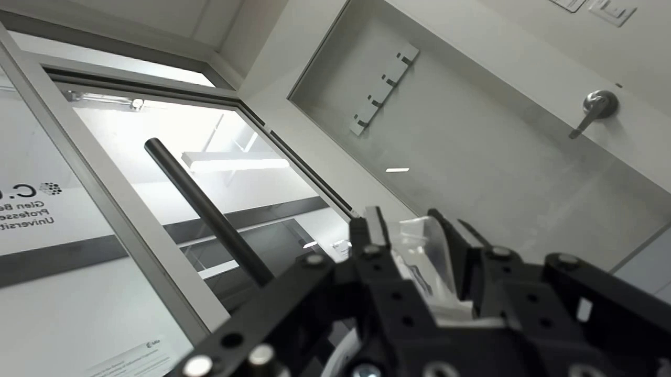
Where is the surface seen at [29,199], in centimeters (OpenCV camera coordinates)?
(-69.3, 2.4, 87.6)

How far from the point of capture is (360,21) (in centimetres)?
179.9

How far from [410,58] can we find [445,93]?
22.2cm

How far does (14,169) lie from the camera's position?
35.38 inches

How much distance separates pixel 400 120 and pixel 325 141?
39.2 centimetres

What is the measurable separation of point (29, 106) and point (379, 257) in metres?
1.194

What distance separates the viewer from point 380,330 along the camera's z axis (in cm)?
9.2

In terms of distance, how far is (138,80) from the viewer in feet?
5.066

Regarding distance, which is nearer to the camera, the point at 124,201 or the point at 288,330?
the point at 288,330

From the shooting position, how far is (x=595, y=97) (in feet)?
4.610

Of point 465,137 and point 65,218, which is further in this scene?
point 465,137

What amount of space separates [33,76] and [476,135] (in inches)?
60.95

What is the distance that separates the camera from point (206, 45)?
2.050 m

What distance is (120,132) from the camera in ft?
5.378

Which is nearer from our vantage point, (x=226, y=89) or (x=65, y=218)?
(x=65, y=218)

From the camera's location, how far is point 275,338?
91 mm

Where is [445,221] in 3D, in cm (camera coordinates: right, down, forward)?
(4.7, 1.4, 16.4)
